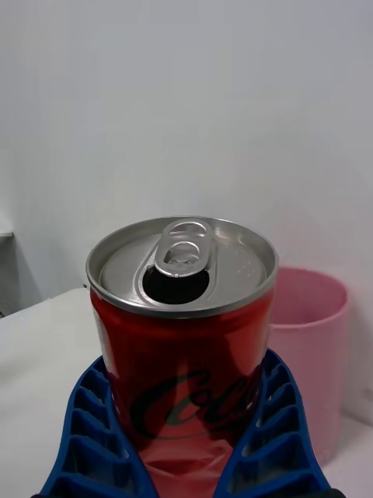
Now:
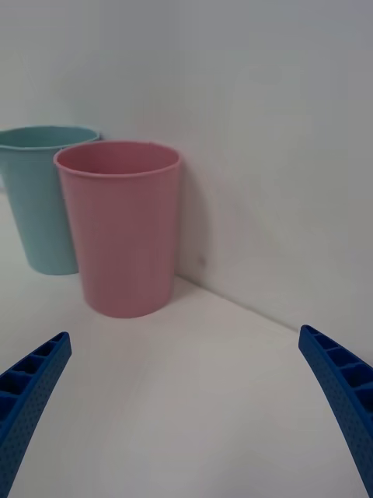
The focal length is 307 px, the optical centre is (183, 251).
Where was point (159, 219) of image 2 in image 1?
[335, 365]
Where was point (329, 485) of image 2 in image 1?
out of view
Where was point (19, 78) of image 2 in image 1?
[146, 211]
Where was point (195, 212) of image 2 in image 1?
[357, 343]
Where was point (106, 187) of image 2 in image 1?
[285, 341]
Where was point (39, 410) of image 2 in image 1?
on the gripper
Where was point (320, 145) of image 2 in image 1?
out of view
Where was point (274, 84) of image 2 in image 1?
out of view
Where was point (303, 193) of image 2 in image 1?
out of view
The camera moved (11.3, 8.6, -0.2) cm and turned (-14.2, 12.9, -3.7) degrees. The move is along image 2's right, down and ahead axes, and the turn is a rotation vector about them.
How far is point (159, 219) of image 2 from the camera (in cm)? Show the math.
Match in image 1: (335, 365)
Lens distortion: small
Corrected for the turn = (335, 365) rotated by (14.2, -12.9, 3.7) degrees = (246, 285)
Disparity in x = 246 - 159 = 87 px
Pixels from centre = 246 - 183 = 63 px
Depth = (focal length · move right - pixels from centre · move ahead) / disparity = (307 · 11.3 - 63 · (-0.2)) / 87 = (3469.1 - (-12.6)) / 87 = 3481.7 / 87 = 40.0 cm
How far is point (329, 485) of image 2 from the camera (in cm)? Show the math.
Match in image 1: out of view, so can't triangulate
Estimated depth ≈ 28.0 cm
